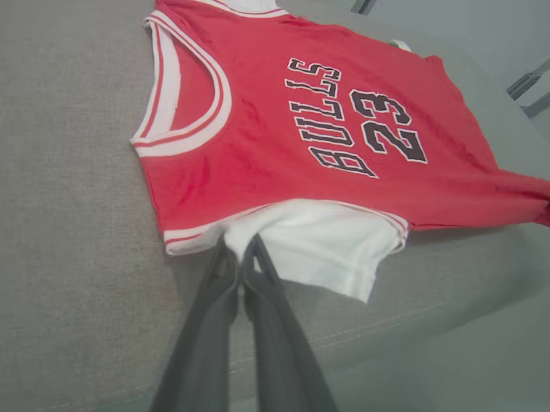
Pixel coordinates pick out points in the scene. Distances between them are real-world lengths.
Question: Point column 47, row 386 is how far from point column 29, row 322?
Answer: Measured in 3D, the distance from point column 29, row 322 to point column 47, row 386 is 1.5 inches.

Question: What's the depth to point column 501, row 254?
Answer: The camera is separated from point column 501, row 254 by 13.6 inches.

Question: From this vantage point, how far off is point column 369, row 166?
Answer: In this image, the depth of point column 369, row 166 is roughly 11.3 inches.

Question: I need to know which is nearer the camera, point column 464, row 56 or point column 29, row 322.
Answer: Of point column 464, row 56 and point column 29, row 322, the lower depth value goes to point column 29, row 322.

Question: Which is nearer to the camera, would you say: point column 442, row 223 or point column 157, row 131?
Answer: The nearer to the camera, of point column 442, row 223 and point column 157, row 131, is point column 157, row 131.

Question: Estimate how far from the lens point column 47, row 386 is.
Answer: The distance from the camera to point column 47, row 386 comes out to 5.4 inches.

